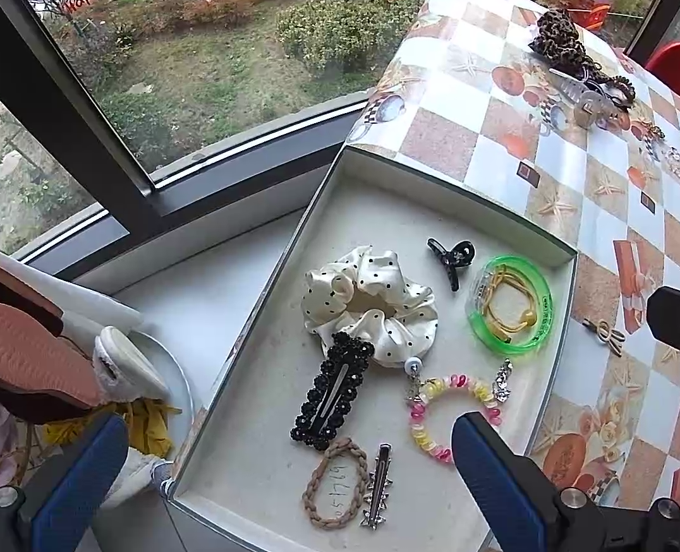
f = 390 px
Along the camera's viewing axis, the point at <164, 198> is 0.750 m out.
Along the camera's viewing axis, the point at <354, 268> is 0.265 m out.
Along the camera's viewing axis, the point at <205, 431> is 0.231 m out.
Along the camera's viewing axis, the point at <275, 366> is 0.273 m out.
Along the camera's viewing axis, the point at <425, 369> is 0.275 m out.
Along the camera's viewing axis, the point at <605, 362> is 0.287 m out.
